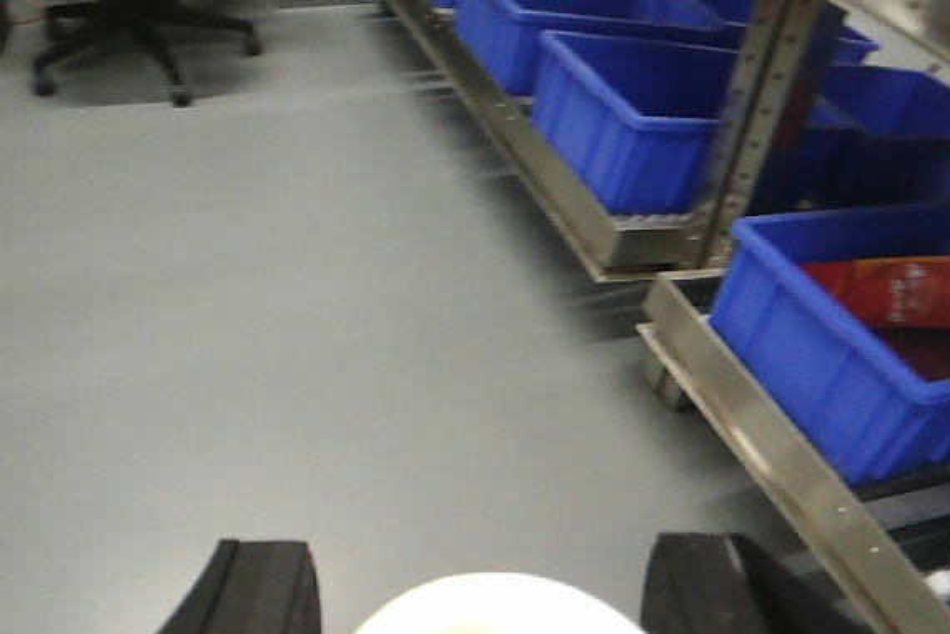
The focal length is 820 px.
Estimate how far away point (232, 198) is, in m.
2.017
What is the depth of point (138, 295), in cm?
170.2
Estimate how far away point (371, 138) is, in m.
2.320
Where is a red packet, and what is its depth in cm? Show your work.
Pixel: (920, 292)
Edges: (906, 257), (906, 326)
Size in pixels = 326 - 257 = 69 px
True size ≈ 10.1 cm
Depth = focal length · true size / size in pixels = 820 · 10.1 / 69 = 120.0 cm
